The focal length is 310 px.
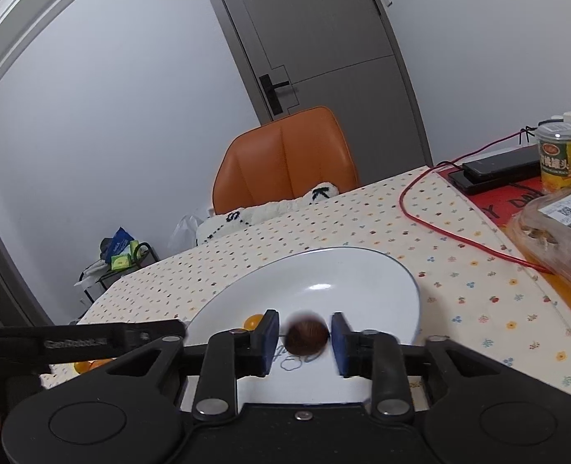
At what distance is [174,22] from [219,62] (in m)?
0.409

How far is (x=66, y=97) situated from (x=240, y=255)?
2.028 m

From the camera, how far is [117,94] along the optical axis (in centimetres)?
158.1

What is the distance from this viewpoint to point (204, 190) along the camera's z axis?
1831mm

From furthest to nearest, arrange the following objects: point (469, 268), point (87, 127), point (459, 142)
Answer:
point (87, 127) → point (459, 142) → point (469, 268)

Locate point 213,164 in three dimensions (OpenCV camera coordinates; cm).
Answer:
(-42.9, -40.0, 176.7)

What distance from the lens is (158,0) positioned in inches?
52.94

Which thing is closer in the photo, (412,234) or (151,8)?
(412,234)

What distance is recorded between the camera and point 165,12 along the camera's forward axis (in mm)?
1383

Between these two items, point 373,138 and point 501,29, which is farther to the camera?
point 373,138

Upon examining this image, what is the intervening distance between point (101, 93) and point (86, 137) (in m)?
0.311

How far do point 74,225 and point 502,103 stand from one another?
2603 millimetres

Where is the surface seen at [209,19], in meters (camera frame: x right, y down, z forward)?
(-0.447, -1.204, 1.415)

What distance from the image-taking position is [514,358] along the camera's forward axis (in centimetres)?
14.9

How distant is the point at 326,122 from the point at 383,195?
1.200 feet

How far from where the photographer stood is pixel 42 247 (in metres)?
2.015

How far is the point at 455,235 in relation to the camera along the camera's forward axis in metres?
0.299

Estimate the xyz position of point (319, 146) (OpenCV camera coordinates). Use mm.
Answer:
(86, -222, 780)

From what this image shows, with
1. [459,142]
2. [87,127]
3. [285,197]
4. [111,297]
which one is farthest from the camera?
[87,127]

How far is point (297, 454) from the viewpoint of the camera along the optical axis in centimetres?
4.3

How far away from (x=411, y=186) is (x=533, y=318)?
331 mm

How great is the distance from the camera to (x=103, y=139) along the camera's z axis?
1693mm

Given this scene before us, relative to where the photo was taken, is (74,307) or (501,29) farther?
(74,307)
